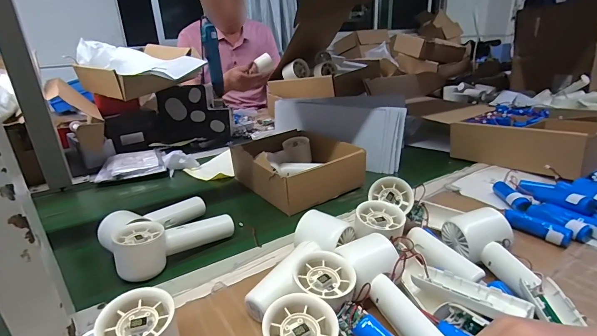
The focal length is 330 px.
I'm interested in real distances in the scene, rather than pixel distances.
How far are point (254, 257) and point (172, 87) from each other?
582 millimetres

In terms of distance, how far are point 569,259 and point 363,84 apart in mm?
602

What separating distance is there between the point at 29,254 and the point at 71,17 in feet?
8.449

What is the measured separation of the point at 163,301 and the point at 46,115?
1.738 ft

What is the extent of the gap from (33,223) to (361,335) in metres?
0.287

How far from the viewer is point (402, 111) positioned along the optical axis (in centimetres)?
64.8

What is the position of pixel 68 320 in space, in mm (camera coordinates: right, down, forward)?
(-215, 142, 307)

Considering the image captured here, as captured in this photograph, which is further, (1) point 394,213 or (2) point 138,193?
(2) point 138,193

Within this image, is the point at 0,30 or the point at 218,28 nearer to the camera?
the point at 0,30

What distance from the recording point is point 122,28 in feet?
8.073

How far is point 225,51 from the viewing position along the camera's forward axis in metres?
1.398

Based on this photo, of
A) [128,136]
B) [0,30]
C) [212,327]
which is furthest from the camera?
[128,136]

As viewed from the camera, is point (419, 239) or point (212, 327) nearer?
point (212, 327)

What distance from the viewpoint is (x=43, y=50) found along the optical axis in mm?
2147

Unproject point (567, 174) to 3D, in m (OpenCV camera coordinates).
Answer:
(0.463, 0.012, 0.567)

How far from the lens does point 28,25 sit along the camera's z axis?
6.783 ft

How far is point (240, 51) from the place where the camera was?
4.708 ft

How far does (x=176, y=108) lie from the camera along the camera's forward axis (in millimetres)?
853

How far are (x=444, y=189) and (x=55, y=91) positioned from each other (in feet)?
2.590

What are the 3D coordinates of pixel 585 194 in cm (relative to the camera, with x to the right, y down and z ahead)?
(39.8, 3.7, 45.6)

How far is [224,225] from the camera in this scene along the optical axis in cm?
46.5

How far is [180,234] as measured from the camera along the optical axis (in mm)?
427

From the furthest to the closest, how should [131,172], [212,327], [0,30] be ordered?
1. [131,172]
2. [0,30]
3. [212,327]
